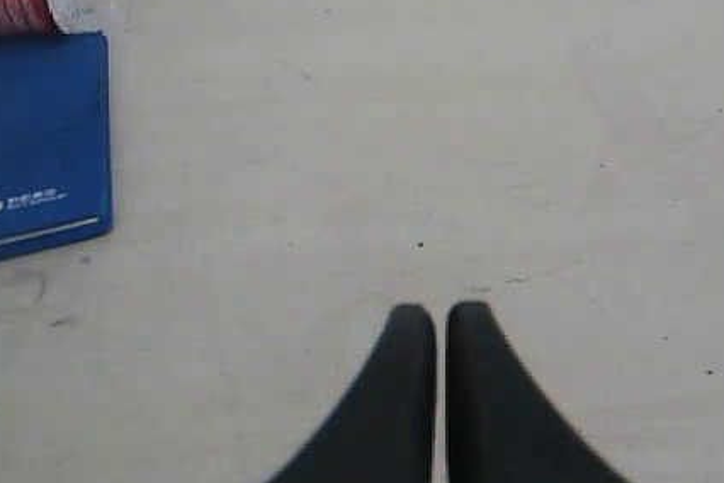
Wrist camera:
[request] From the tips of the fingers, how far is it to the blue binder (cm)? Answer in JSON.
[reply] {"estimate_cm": 39.0}
